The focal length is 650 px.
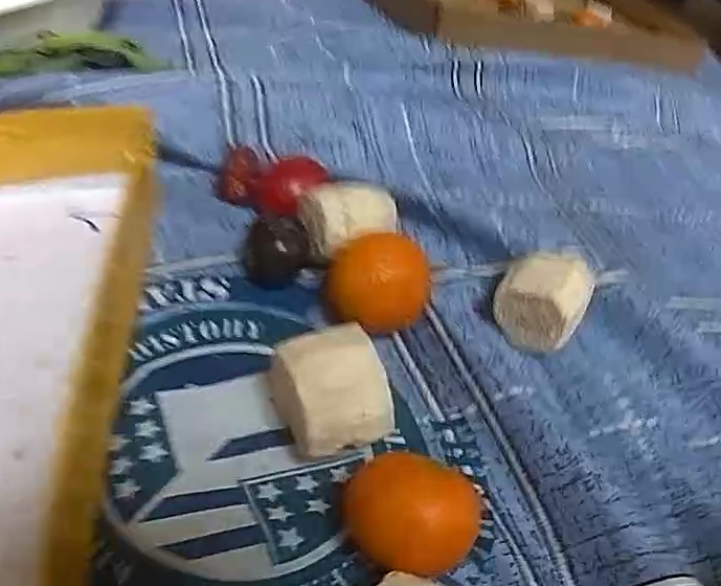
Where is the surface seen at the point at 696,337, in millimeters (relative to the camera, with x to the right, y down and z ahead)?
(132, 10, 231)

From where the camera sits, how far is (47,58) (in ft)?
1.04

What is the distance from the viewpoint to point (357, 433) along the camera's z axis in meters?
0.17

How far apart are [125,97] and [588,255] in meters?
0.22

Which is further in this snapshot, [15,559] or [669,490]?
[669,490]

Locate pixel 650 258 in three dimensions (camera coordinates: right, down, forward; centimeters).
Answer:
(13.8, -2.3, 29.0)

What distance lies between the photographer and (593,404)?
209 mm

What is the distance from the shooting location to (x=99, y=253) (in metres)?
0.23

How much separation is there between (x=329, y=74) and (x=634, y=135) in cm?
19.2

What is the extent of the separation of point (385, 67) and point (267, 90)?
115mm

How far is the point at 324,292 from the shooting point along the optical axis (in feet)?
0.77

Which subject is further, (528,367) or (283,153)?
(283,153)

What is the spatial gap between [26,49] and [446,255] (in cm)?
26.7

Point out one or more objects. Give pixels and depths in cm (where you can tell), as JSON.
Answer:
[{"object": "yellow-rimmed tray", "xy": [100, 351], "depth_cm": 16.5}, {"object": "white bowl", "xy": [13, 2]}, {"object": "bigger pale block", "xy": [333, 402], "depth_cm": 16.6}]

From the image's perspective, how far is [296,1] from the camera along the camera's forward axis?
1.559 feet

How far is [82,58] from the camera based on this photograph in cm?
31.1

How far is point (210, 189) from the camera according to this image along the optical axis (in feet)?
0.89

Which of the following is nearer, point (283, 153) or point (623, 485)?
point (623, 485)
